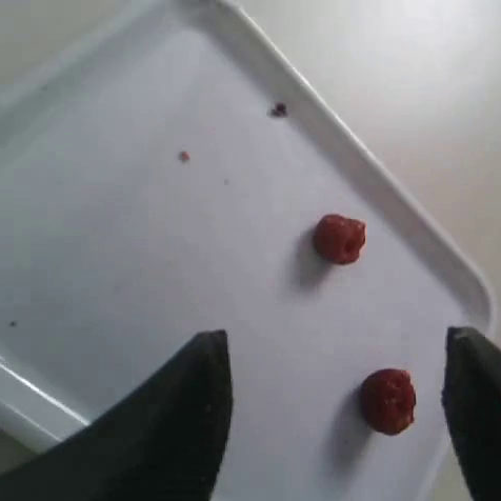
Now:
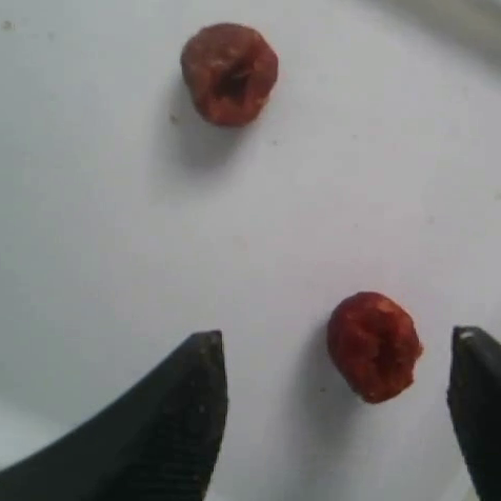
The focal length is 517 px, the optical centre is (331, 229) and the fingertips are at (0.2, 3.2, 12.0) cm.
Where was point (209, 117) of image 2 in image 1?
[335, 257]
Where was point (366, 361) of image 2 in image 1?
[396, 404]
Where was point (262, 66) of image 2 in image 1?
[362, 239]
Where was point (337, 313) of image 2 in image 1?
[370, 379]
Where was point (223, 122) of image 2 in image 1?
[340, 261]
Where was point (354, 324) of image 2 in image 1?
[388, 382]
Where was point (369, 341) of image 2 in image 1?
[398, 392]
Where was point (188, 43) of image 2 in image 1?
[332, 219]
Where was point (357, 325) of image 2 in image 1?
[390, 383]
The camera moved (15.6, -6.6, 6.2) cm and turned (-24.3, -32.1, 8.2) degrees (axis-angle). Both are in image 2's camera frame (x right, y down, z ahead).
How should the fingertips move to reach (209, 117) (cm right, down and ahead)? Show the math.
In image 1: (335, 257)
Lens distortion: small
Without the rotation = (335, 257) rotated by (24.3, 32.1, -8.2) degrees = (666, -22)
Shift in x = 666 - 209 = 457 px
Pixels from centre = 666 - 331 = 335 px
Depth = (focal length * move right - pixels from centre * move ahead) / shift = (517 * 15.6 - 335 * 6.2) / 457 = (8065.2 - 2077) / 457 = 5988.2 / 457 = 13.1 cm
Right of the camera = (x - centre x) * depth / focal length = (209 - 331) * 13.1 / 517 = -3.1 cm
Down from the camera = (y - centre y) * depth / focal length = (117 - 229) * 13.1 / 517 = -2.8 cm
Offset = (right, down, depth) - fingertips = (-3.1, -2.8, 13.1) - (0.2, 3.2, 12.0) = (-3.3, -6.0, 1.1) cm
Would closing now pinch that exact spot? no
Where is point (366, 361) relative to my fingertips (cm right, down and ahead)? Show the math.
In image 1: (396, 404)
Lens distortion: small
Without the rotation = (396, 404) rotated by (24.3, 32.1, -8.2) degrees = (758, 151)
Shift in x = 758 - 366 = 392 px
Pixels from centre = 758 - 331 = 427 px
Depth = (focal length * move right - pixels from centre * move ahead) / shift = (517 * 15.6 - 427 * 6.2) / 392 = (8065.2 - 2647.4) / 392 = 5417.8 / 392 = 13.8 cm
Right of the camera = (x - centre x) * depth / focal length = (366 - 331) * 13.8 / 517 = 0.9 cm
Down from the camera = (y - centre y) * depth / focal length = (361 - 229) * 13.8 / 517 = 3.5 cm
Offset = (right, down, depth) - fingertips = (0.9, 3.5, 13.8) - (0.2, 3.2, 12.0) = (0.7, 0.3, 1.8) cm
Would closing now pinch that exact spot? no
